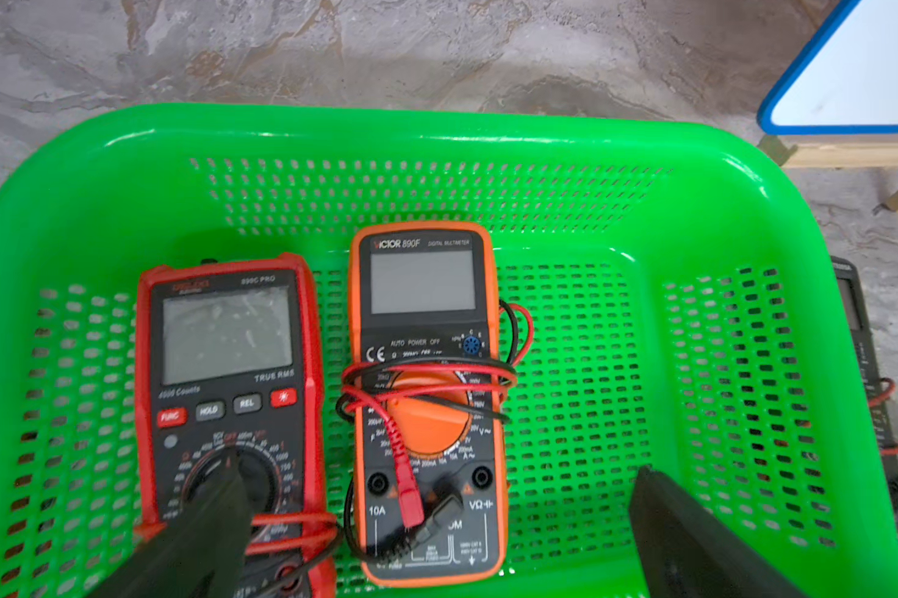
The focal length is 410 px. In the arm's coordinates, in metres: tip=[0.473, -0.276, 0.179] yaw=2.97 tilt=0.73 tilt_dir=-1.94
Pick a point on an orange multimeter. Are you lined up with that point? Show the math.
Orange multimeter: pixel (426, 392)
Where the gripper would land if lowered vertically: (401, 429)
Gap right in the picture ≈ 0.010 m
Gap up in the picture ≈ 0.016 m
Picture right, in the arm's axes = (cos(yaw), sin(yaw)) = (cos(2.97), sin(2.97)) = (-0.985, 0.171)
Picture up, in the arm's axes = (-sin(yaw), cos(yaw)) = (-0.171, -0.985)
Move = gap right × picture right + gap up × picture up = 0.010 × (-0.985, 0.171) + 0.016 × (-0.171, -0.985) = (-0.013, -0.014) m
New position = tip + move = (0.473, -0.276) + (-0.013, -0.014) = (0.460, -0.290) m
Length of the move = √((-0.013)² + (-0.014)²) = 0.019 m
Lined up (within 0.02 m)? 0.019 < 0.02, so yes
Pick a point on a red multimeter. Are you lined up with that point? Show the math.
Red multimeter: pixel (229, 366)
Where the gripper would land if lowered vertically: (401, 429)
Gap right in the picture ≈ -0.079 m
Gap up in the picture ≈ 0.027 m
Picture right, in the arm's axes = (cos(yaw), sin(yaw)) = (cos(2.97), sin(2.97)) = (-0.985, 0.171)
Picture up, in the arm's axes = (-sin(yaw), cos(yaw)) = (-0.171, -0.985)
Move = gap right × picture right + gap up × picture up = -0.079 × (-0.985, 0.171) + 0.027 × (-0.171, -0.985) = (0.073, -0.040) m
New position = tip + move = (0.473, -0.276) + (0.073, -0.040) = (0.546, -0.316) m
Length of the move = √(0.073² + (-0.040)²) = 0.083 m
Lined up (within 0.02 m)? 0.083 ≥ 0.02, so no
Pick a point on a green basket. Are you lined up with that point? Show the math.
Green basket: pixel (719, 277)
Where the gripper would land if lowered vertically: (401, 429)
Gap right in the picture ≈ 0.185 m
Gap up in the picture ≈ 0.074 m
Picture right, in the arm's axes = (cos(yaw), sin(yaw)) = (cos(2.97), sin(2.97)) = (-0.985, 0.171)
Picture up, in the arm's axes = (-sin(yaw), cos(yaw)) = (-0.171, -0.985)
Move = gap right × picture right + gap up × picture up = 0.185 × (-0.985, 0.171) + 0.074 × (-0.171, -0.985) = (-0.195, -0.041) m
New position = tip + move = (0.473, -0.276) + (-0.195, -0.041) = (0.278, -0.317) m
Length of the move = √((-0.195)² + (-0.041)²) = 0.199 m
Lined up (within 0.02 m)? 0.199 ≥ 0.02, so no
